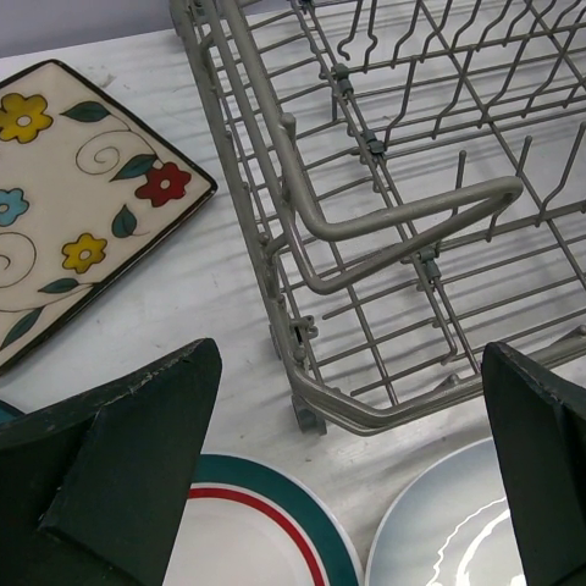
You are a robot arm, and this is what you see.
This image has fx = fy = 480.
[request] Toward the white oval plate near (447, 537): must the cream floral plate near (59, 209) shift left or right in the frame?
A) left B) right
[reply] B)
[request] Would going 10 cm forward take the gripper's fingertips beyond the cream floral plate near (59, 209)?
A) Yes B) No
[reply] B)
